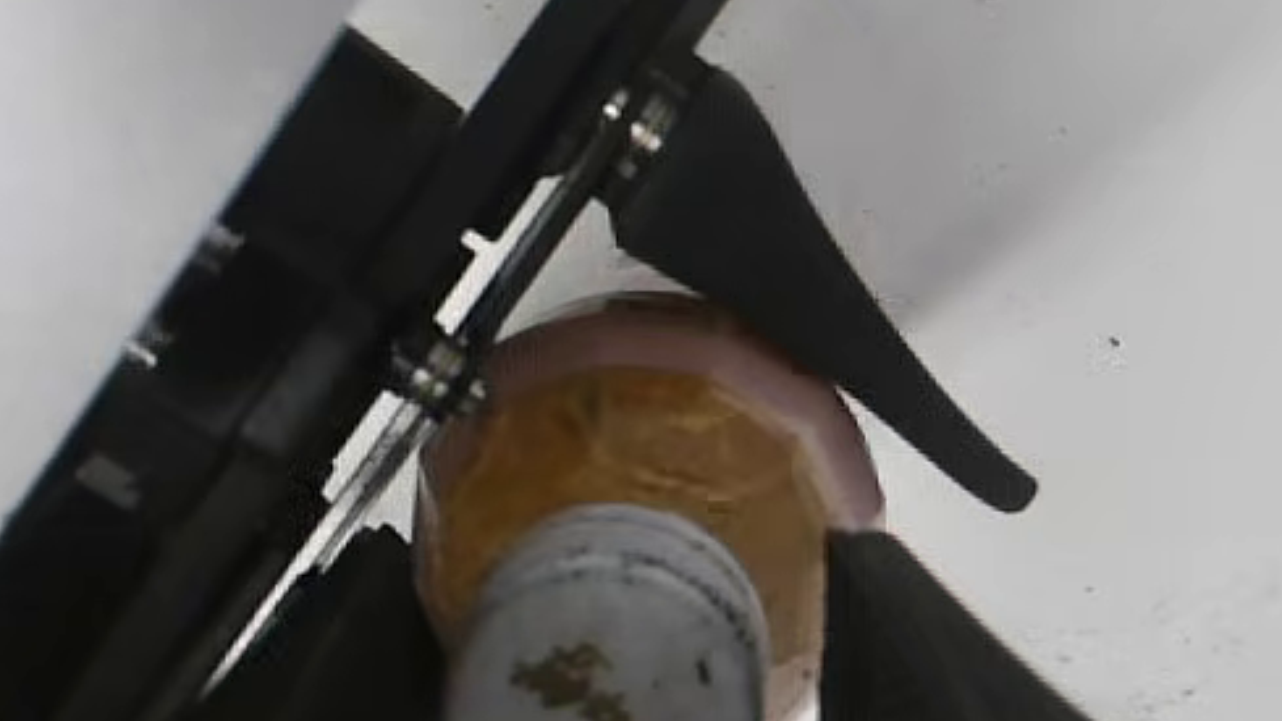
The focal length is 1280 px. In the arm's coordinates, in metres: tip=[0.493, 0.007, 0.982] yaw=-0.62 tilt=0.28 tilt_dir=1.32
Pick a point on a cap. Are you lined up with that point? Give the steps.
Cap: pixel (604, 688)
Going straight down, the gripper lands at: (619, 639)
Gap right in the picture ≈ 0.000 m
Gap up in the picture ≈ -0.001 m
Picture right, in the arm's axes = (cos(yaw), sin(yaw)) = (cos(-0.62), sin(-0.62)) = (0.814, -0.581)
Picture up, in the arm's axes = (-sin(yaw), cos(yaw)) = (0.581, 0.814)
Move = gap right × picture right + gap up × picture up = 0.000 × (0.814, -0.581) + (-0.001) × (0.581, 0.814) = (-0.001, -0.001) m
New position = tip + move = (0.493, 0.007) + (-0.001, -0.001) = (0.492, 0.006) m
Length of the move = √((-0.001)² + (-0.001)²) = 0.001 m
Lined up (within 0.02 m)? 0.001 < 0.02, so yes
